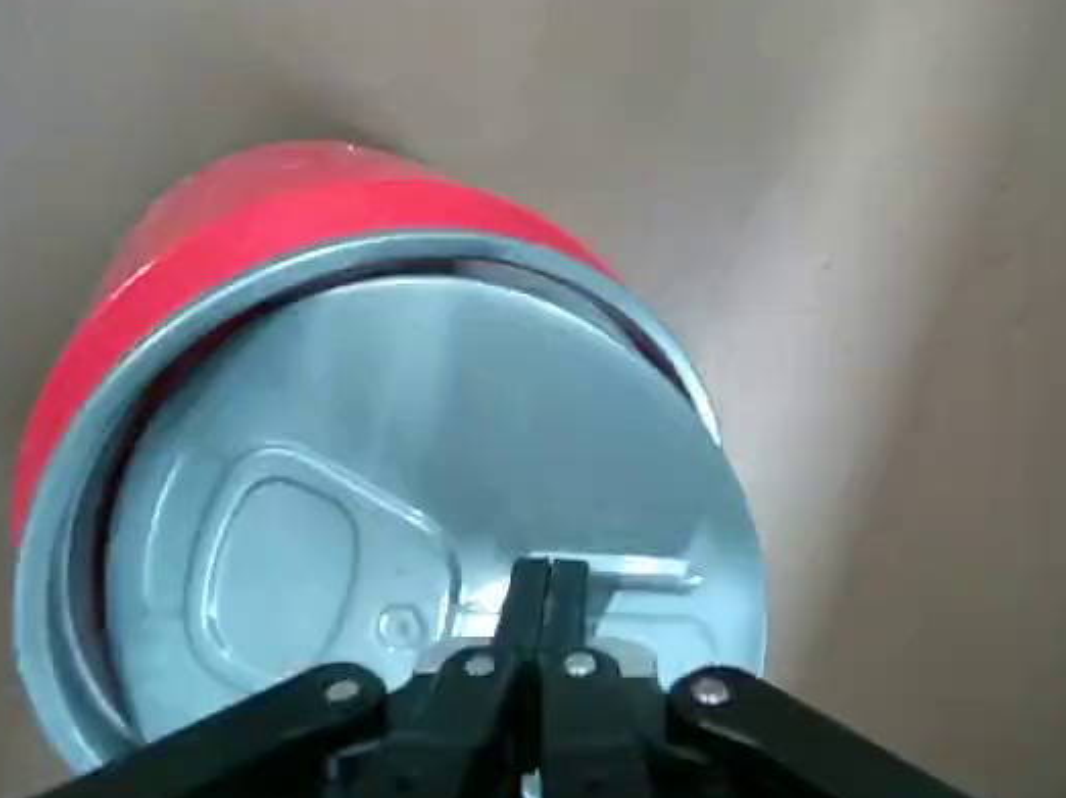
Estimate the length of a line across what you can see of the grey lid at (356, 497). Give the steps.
Actual size ≈ 12.3 cm
Opposite edges: (113, 524), (724, 457)
Size in pixels = √((724 - 113)² + (524 - 457)²) = 615 px
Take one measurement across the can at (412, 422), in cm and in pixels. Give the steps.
Actual size ≈ 14.4 cm
Opposite edges: (15, 481), (700, 380)
Size in pixels = √((700 - 15)² + (481 - 380)²) = 692 px
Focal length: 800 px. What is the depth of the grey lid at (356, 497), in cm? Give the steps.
Depth = focal length · actual size / size in pixels = 800 · 12.3 / 615 = 16.0 cm
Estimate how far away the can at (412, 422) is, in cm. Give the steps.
Depth = focal length · actual size / size in pixels = 800 · 14.4 / 692 = 16.6 cm
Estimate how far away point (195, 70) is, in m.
0.317
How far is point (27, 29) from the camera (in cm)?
29.1
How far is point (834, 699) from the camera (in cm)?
59.0
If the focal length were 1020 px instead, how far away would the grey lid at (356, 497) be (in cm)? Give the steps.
Depth = focal length · actual size / size in pixels = 1020 · 12.3 / 615 = 20.4 cm
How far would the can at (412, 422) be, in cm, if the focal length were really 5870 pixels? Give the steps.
Depth = focal length · actual size / size in pixels = 5870 · 14.4 / 692 = 122.2 cm
